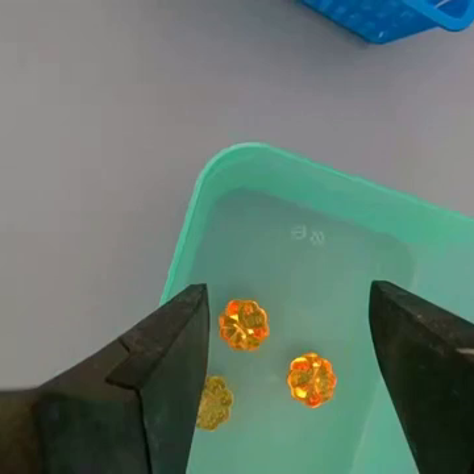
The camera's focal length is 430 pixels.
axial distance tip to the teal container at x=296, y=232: 3.8 inches.
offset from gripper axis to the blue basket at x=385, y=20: Right 1.8 inches, up 3.1 inches.
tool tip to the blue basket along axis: 4.0 inches.
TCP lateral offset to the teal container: Right 0.5 inches.
